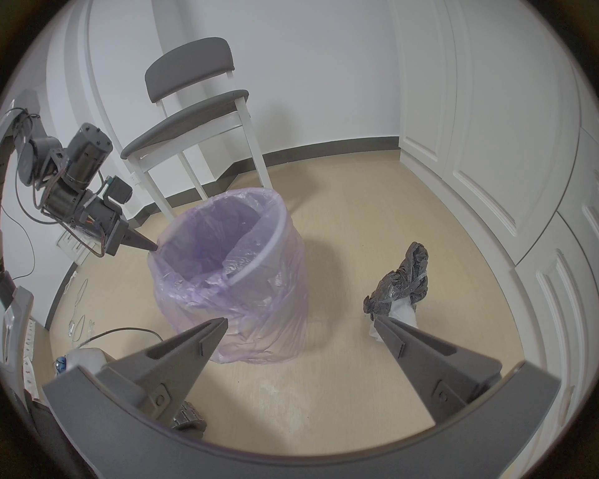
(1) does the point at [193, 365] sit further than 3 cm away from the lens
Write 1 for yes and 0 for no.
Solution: 1
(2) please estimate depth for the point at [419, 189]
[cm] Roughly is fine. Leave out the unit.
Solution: 58
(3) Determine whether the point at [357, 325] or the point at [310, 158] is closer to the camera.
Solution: point at [357, 325]
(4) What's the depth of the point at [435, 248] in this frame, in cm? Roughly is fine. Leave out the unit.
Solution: 38
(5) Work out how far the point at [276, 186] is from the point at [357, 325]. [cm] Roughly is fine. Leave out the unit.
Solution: 73
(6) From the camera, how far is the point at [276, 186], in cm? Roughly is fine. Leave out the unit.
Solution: 82
